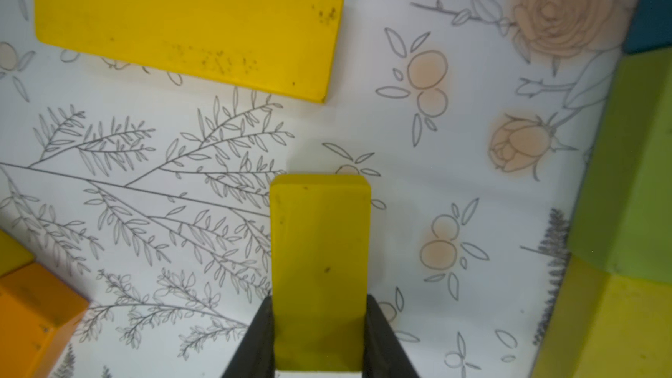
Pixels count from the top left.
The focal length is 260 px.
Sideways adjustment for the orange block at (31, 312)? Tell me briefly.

10.4cm to the left.

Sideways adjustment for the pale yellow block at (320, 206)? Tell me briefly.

0.1cm to the right.

